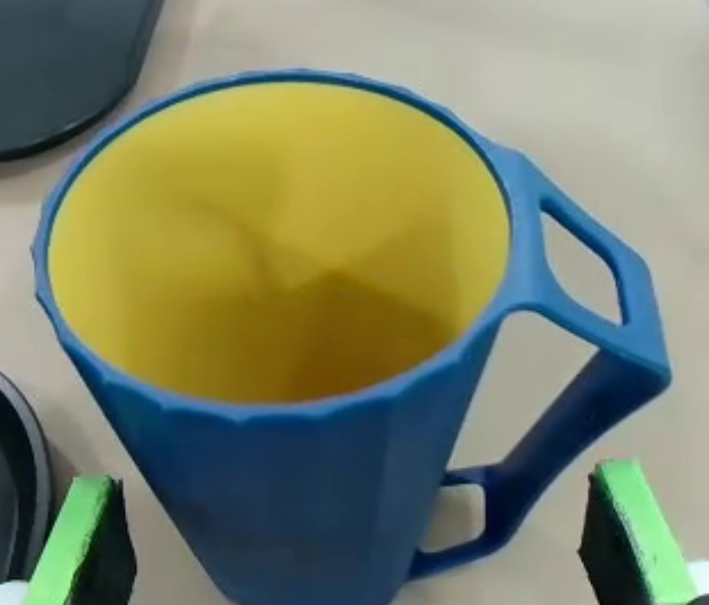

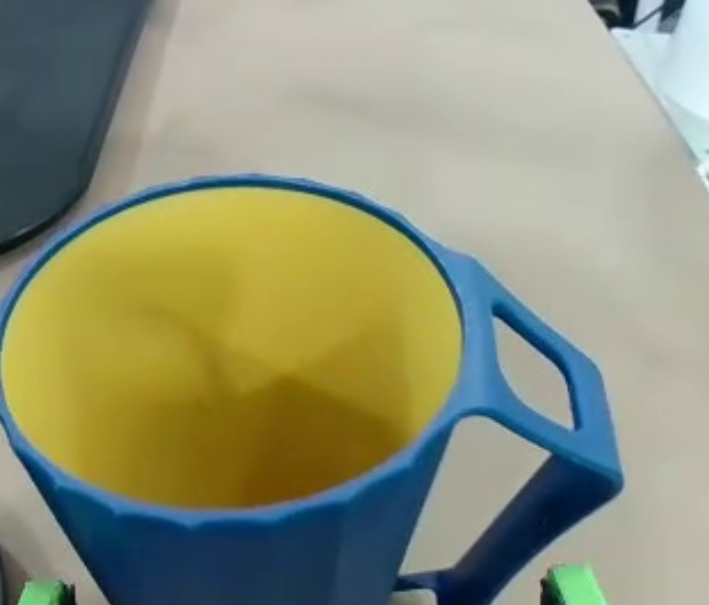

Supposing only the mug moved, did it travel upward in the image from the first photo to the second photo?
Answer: no
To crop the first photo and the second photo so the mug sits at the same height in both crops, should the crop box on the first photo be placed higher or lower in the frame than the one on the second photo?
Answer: higher
